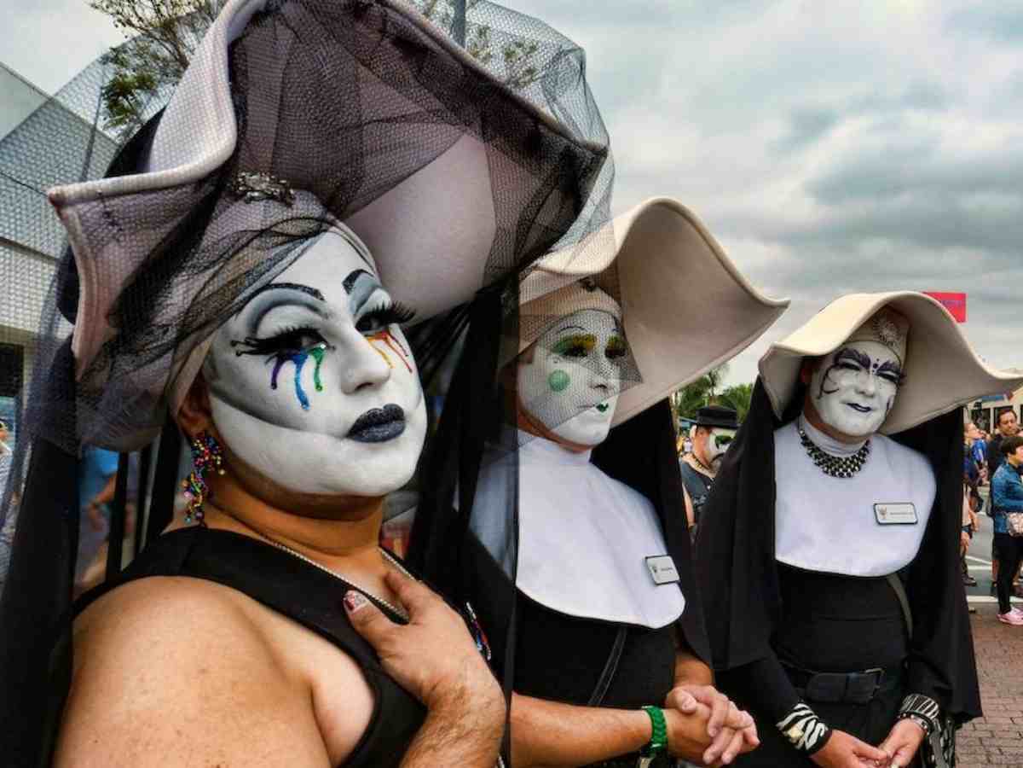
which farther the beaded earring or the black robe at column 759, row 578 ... black robe
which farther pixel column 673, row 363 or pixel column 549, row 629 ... pixel column 673, row 363
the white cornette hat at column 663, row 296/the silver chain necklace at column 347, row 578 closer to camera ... silver chain necklace
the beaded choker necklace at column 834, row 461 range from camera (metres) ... 2.12
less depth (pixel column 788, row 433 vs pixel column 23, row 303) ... pixel column 23, row 303
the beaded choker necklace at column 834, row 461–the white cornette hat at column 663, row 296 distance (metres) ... 0.44
